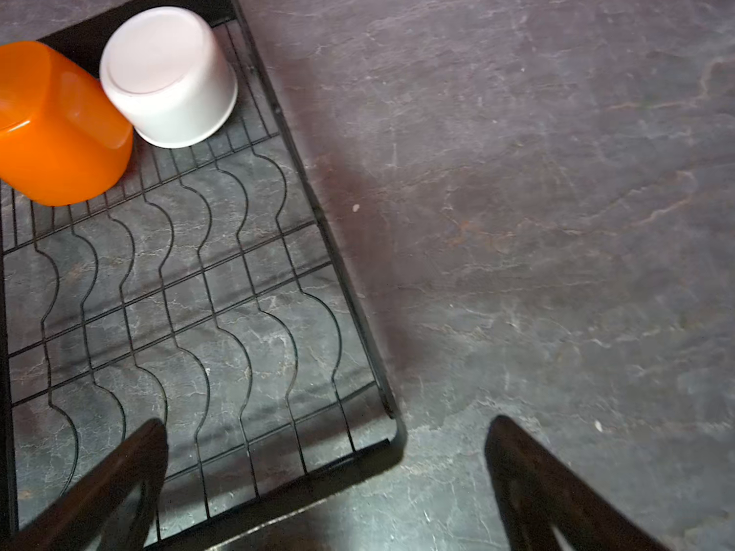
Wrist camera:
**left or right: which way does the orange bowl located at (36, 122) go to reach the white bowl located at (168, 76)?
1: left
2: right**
2: right

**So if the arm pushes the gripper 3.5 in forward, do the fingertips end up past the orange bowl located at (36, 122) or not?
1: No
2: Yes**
1: No

